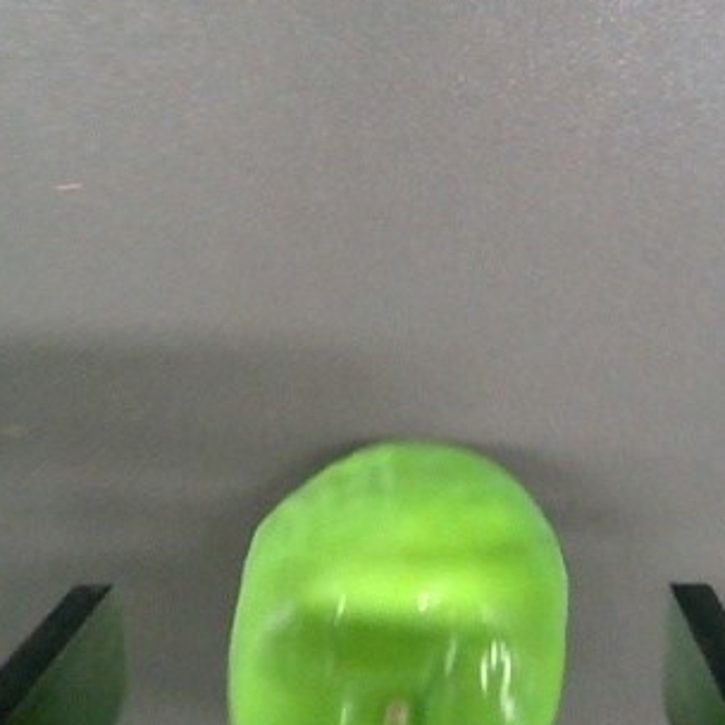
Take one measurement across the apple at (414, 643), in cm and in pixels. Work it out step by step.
Physical size ≈ 6.4 cm
Opposite edges: (230, 643), (566, 643)
Size in the image = 566 − 230 = 336 px
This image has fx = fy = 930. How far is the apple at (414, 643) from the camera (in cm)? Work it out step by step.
Depth = focal length × physical size ÷ size in the image = 930 × 6.4 ÷ 336 = 17.7 cm
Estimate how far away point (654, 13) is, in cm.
21.7
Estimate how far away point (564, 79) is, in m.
0.218
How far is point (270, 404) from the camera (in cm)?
22.4
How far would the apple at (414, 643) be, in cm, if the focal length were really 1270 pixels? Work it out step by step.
Depth = focal length × physical size ÷ size in the image = 1270 × 6.4 ÷ 336 = 24.2 cm
